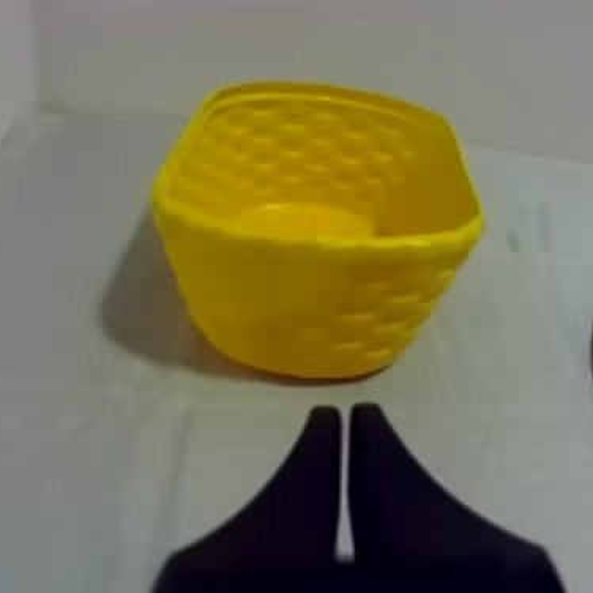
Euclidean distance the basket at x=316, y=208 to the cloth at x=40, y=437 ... 31.0 centimeters
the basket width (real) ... 17.3 centimeters
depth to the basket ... 53.6 centimeters
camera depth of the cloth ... 32.5 centimeters
